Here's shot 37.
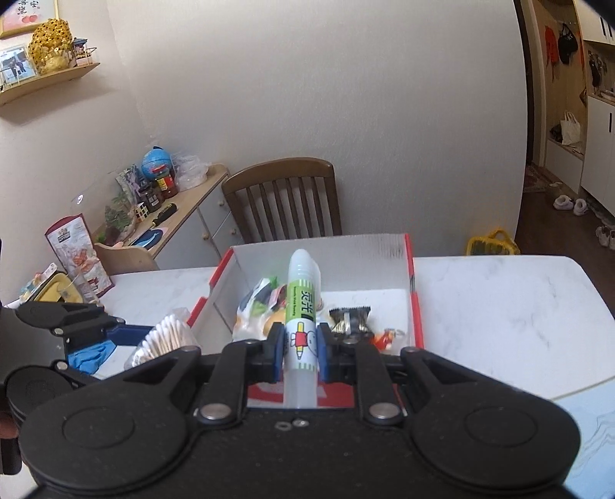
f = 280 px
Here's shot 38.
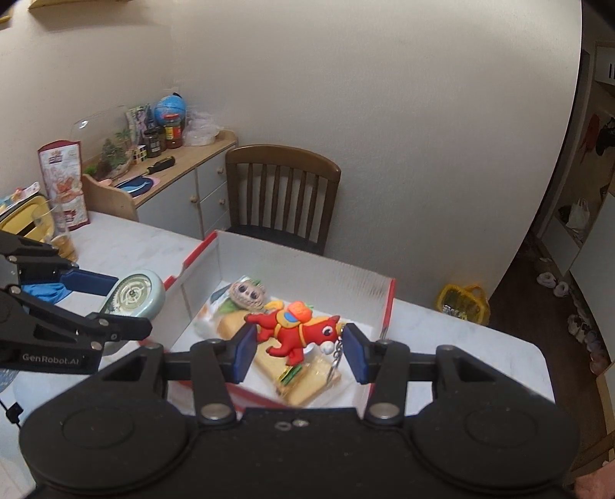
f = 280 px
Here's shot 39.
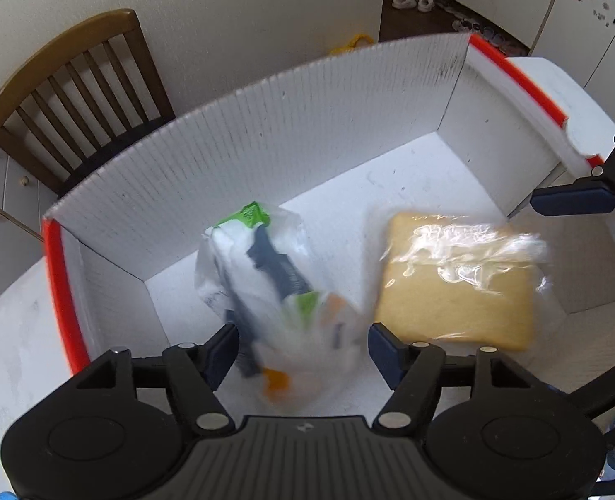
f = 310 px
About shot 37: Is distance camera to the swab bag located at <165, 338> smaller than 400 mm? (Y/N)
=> Y
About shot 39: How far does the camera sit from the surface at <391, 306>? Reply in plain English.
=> It's roughly 172 mm from the lens.
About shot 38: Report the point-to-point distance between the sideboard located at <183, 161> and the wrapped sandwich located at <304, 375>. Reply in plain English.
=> I'd say 833 mm.
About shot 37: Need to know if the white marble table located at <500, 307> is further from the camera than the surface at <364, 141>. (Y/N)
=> N
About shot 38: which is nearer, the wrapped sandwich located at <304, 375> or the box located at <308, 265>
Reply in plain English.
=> The wrapped sandwich is in front.
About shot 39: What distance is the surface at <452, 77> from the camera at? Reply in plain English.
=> Its depth is about 187 mm.
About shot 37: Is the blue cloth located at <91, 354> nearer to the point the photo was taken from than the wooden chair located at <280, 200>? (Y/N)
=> Y
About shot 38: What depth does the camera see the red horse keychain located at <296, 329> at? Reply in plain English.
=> Estimated at 145 mm.
